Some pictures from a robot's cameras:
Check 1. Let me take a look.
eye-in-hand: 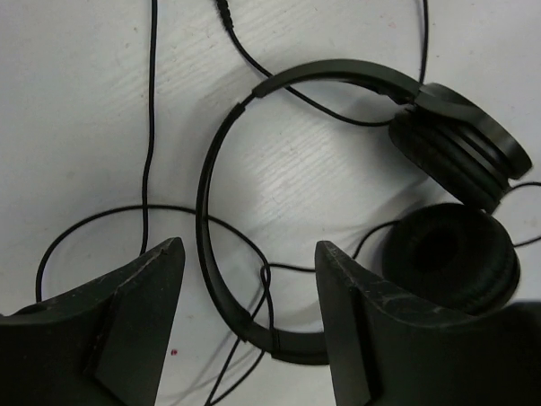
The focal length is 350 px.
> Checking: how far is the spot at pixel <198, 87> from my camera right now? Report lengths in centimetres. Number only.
18.0
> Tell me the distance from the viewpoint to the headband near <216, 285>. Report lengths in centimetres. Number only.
20.0
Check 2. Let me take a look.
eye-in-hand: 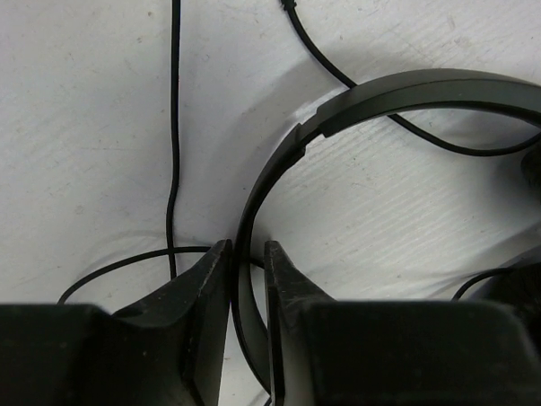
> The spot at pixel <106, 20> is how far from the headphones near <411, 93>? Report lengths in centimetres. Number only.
9.7
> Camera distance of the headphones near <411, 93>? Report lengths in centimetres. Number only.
9.9
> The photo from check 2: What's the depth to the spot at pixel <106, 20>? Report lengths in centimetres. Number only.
11.2
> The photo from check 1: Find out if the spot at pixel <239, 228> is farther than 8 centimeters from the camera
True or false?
true
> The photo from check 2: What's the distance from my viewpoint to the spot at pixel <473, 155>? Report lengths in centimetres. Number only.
14.2
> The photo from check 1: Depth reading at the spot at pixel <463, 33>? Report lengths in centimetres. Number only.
21.3
